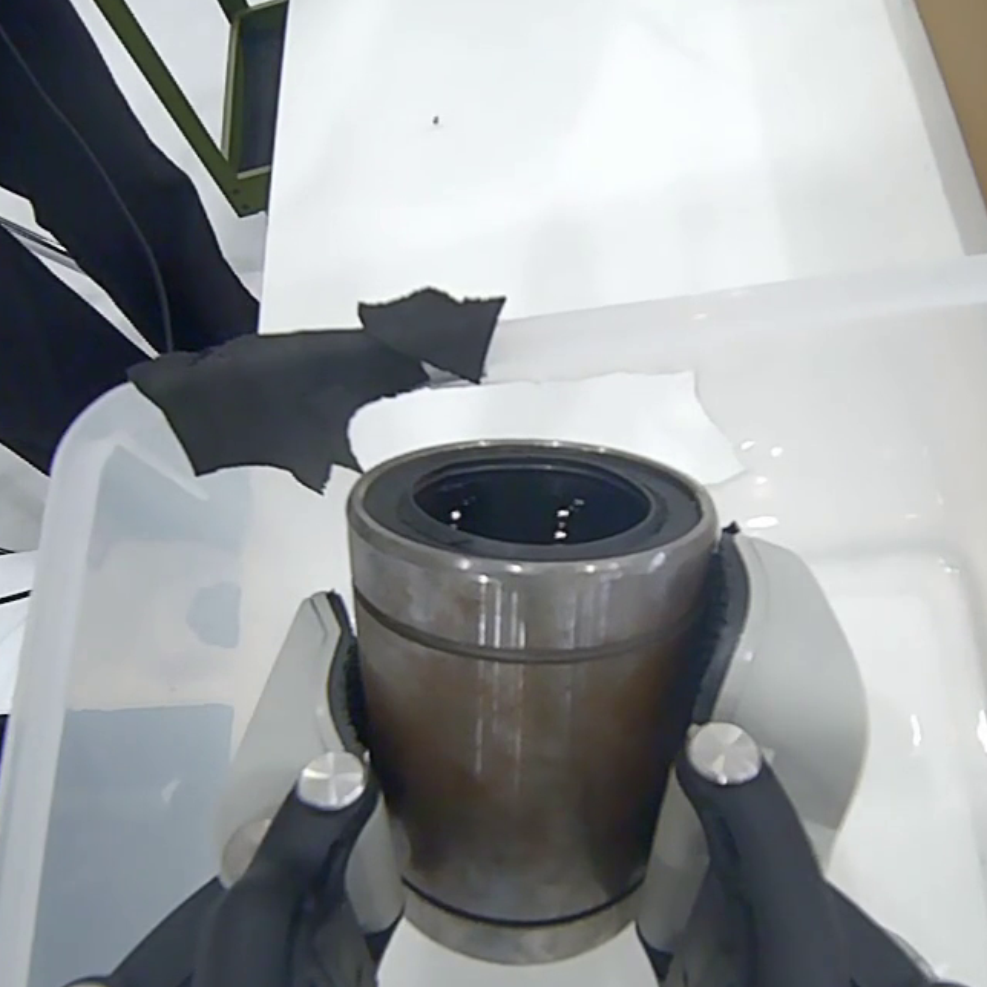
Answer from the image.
Would the dark metal cylindrical bushing located at (526,587) make it through a 20 millimetres-wide passage? nope
